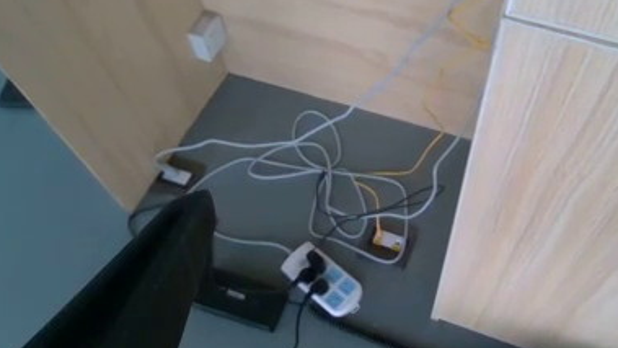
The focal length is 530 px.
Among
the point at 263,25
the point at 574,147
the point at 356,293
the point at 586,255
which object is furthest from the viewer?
the point at 263,25

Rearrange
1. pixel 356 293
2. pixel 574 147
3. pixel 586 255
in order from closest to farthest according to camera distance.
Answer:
pixel 574 147 < pixel 586 255 < pixel 356 293

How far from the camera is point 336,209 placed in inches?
44.39

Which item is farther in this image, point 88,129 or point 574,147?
point 88,129

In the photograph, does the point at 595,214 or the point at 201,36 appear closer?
the point at 595,214

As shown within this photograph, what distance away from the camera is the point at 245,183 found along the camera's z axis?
1189 mm

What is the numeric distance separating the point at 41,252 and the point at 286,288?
19.53 inches

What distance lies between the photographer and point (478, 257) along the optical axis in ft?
2.328

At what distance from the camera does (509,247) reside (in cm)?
65.6

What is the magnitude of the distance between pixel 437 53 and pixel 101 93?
2.019 ft

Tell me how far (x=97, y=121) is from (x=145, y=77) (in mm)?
138

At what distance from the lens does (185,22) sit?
3.883 feet

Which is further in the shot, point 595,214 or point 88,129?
point 88,129

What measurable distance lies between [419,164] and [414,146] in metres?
0.047

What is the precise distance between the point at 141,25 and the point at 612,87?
88.7cm

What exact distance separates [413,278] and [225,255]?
14.92 inches

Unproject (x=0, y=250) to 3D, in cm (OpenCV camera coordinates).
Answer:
(-60.1, 15.6, 116.2)

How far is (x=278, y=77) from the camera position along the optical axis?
129.8 centimetres

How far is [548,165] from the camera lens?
1.674 ft

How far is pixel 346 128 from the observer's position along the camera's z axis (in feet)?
4.039

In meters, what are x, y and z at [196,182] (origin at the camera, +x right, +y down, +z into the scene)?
(-0.237, 0.021, 1.229)

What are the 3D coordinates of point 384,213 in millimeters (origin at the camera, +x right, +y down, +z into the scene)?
(158, 81, 1107)

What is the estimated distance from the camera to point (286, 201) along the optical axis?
1152 millimetres
